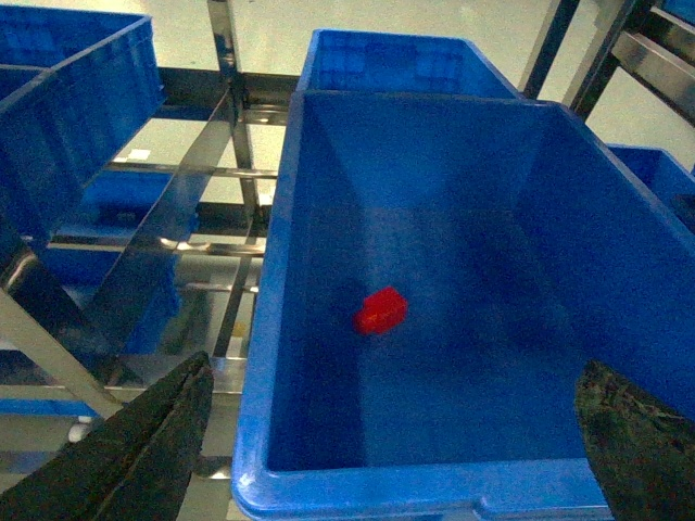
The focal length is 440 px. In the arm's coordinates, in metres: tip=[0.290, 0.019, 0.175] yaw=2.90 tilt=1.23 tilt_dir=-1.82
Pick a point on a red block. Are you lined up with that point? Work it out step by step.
Red block: pixel (380, 310)
Where the gripper would land if lowered straight down: (359, 497)
Offset right in the image ≈ 0.029 m
Offset up in the image ≈ 0.218 m
Image right, in the arm's axes = (cos(yaw), sin(yaw)) = (cos(2.90), sin(2.90)) = (-0.971, 0.239)
Image up, in the arm's axes = (-sin(yaw), cos(yaw)) = (-0.239, -0.971)
Move = offset right · image right + offset up · image up = 0.029 · (-0.971, 0.239) + 0.218 · (-0.239, -0.971) = (-0.080, -0.205) m
Target = tip + move = (0.290, 0.019) + (-0.080, -0.205) = (0.210, -0.186) m
Length of the move = √((-0.080)² + (-0.205)²) = 0.220 m
Lined up (within 0.02 m)? 0.220 ≥ 0.02, so no
